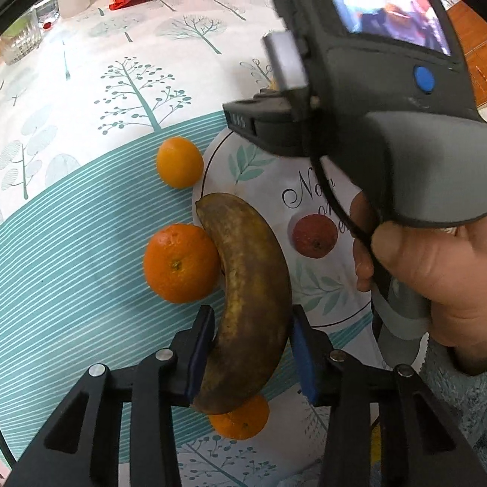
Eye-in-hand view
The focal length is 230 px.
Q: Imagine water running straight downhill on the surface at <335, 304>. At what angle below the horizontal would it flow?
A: 0°
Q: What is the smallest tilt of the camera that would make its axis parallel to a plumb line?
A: 17°
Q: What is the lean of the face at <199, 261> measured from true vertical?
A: 76°
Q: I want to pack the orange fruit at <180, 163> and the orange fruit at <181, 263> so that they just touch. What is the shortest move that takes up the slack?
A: 30 mm
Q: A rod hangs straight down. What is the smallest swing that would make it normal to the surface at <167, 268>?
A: 22°
